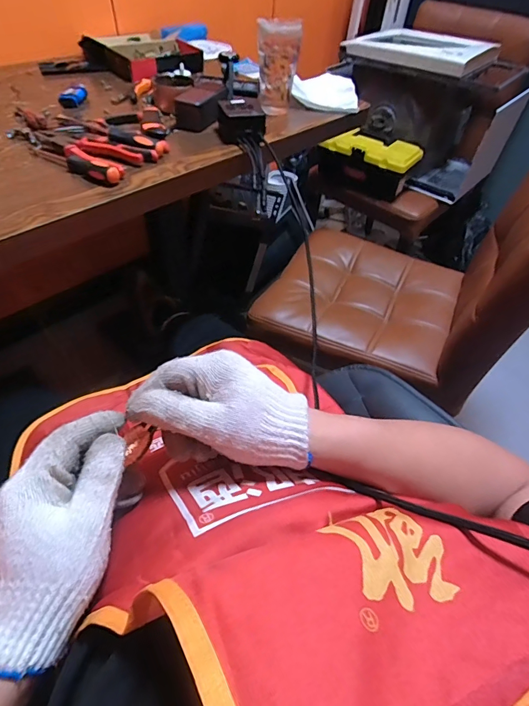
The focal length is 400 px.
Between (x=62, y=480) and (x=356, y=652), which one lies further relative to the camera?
(x=62, y=480)

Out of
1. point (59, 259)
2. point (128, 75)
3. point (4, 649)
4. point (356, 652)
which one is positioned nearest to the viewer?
point (356, 652)

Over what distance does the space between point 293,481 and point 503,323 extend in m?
0.504

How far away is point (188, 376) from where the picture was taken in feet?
1.011

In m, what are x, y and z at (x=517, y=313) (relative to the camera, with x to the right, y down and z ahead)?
(0.394, -0.062, 0.627)

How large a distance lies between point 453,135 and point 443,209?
230mm

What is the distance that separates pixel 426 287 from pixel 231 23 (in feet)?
4.000

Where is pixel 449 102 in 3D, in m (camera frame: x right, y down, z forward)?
(0.511, -0.693, 1.117)

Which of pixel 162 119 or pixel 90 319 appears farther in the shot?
pixel 90 319

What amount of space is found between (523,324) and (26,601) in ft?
2.305

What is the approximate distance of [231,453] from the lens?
30.4 centimetres

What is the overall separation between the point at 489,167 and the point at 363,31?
68.1 centimetres

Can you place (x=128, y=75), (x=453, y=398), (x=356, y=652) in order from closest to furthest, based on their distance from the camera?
(x=356, y=652), (x=453, y=398), (x=128, y=75)

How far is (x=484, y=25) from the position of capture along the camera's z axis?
3.892 feet

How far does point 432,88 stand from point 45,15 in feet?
3.115

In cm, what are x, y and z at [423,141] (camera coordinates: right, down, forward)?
(47.4, -62.9, 120.1)

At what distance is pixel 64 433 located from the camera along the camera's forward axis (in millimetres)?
287

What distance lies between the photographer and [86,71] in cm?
91.9

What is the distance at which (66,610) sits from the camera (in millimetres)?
252

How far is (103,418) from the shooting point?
309 millimetres

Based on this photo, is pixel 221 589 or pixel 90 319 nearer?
pixel 221 589

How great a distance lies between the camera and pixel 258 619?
177 millimetres

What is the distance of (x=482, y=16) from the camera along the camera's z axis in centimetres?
115.7
